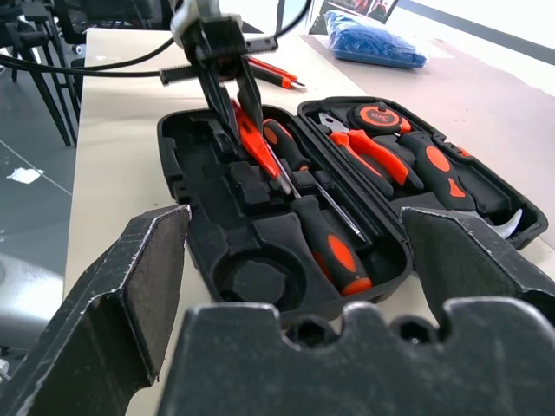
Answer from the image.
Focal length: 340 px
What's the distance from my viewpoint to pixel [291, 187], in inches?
11.3 inches.
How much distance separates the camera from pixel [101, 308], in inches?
2.3 inches.
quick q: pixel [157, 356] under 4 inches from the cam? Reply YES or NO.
YES.
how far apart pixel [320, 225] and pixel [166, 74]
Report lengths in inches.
7.5 inches.
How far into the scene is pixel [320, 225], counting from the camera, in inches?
9.8 inches.
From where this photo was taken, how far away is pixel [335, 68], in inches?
23.5 inches.
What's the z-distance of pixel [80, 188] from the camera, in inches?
11.4 inches.
